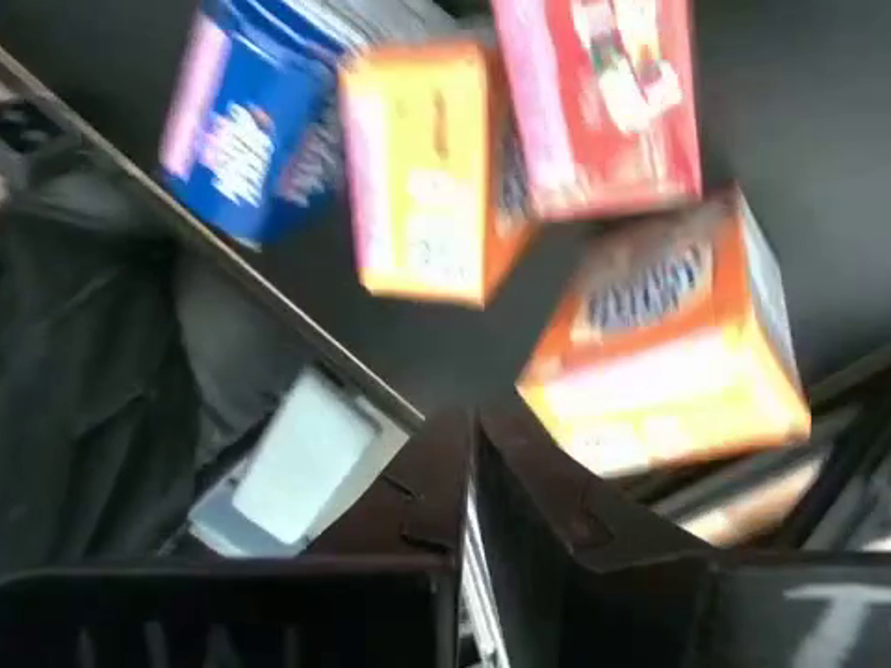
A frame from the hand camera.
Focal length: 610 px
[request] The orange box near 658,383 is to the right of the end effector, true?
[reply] Yep.
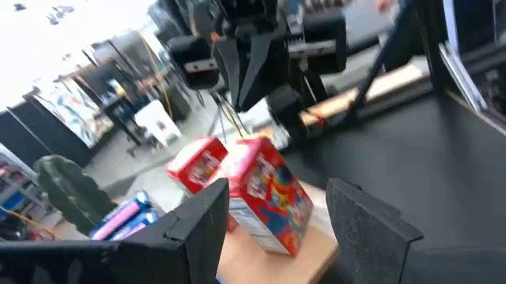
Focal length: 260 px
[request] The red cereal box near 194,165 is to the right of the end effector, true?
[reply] Nope.
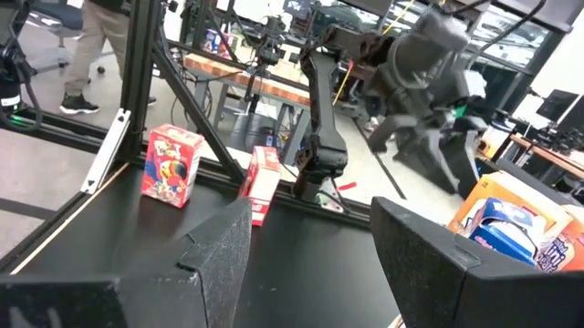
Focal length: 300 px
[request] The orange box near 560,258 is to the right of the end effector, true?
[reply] Yep.
